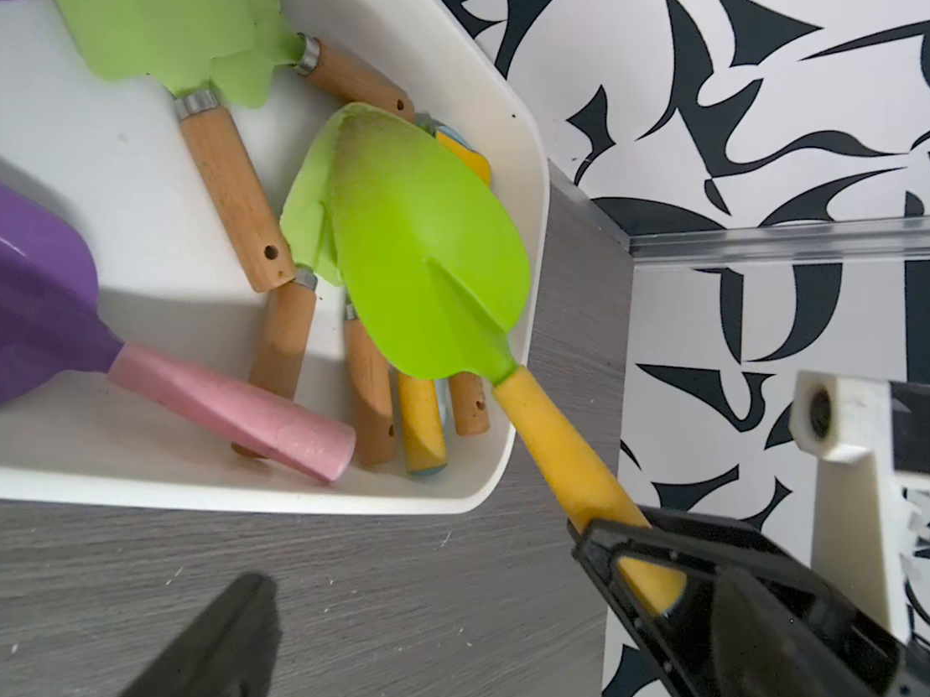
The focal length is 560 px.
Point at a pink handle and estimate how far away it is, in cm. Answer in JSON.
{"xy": [222, 403], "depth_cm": 22.5}
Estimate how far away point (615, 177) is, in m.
0.639
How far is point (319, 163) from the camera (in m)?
0.289
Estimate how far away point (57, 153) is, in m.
0.215
